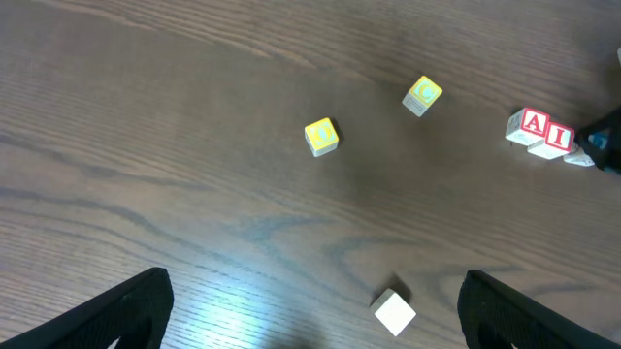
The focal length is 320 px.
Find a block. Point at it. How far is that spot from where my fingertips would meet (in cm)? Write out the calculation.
Where the fingertips would meet: pixel (310, 286), depth ~ 9.5 cm
Block: pixel (391, 309), depth ~ 31.2 cm
Forward = object depth - fingertip depth = 31.2 - 9.5 = 21.7 cm
Right of the fingertips ~ 7.9 cm
Down from the fingertips ~ 10.1 cm
Total distance = sqrt(forward**2 + right**2 + down**2) = sqrt(21.7**2 + 7.9**2 + 10.1**2) = 25.2 cm
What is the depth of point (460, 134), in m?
0.383
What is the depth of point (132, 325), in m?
0.077
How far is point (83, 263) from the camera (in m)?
0.344
